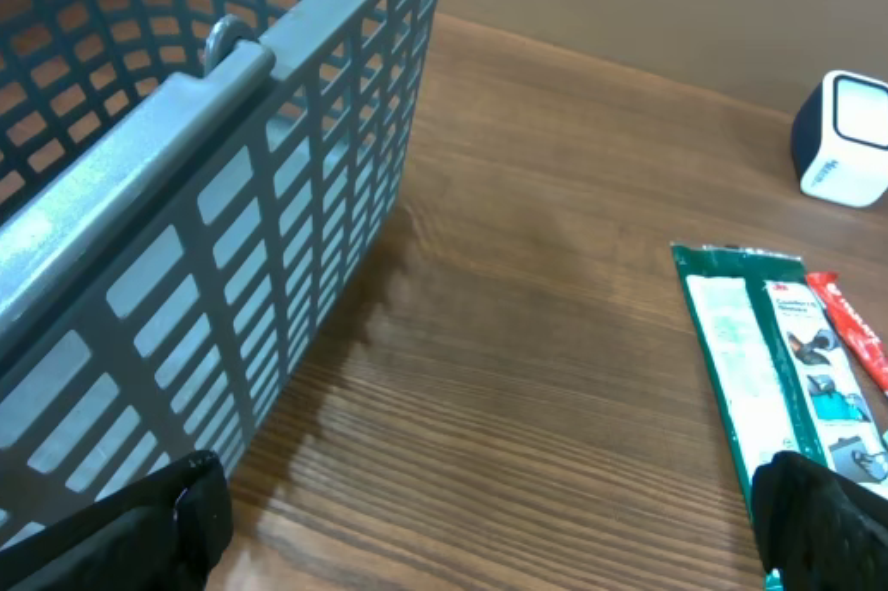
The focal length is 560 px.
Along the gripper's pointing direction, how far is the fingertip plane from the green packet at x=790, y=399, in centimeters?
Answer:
About 27.6 cm
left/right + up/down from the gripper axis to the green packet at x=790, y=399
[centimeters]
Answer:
Right 22.5 cm and down 19.8 cm
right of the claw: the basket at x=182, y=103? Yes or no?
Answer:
No
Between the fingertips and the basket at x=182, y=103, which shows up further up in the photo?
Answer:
The basket at x=182, y=103
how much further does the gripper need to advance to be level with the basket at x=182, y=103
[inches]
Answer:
About 2.8 in
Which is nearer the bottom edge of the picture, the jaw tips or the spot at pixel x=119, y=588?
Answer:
The spot at pixel x=119, y=588
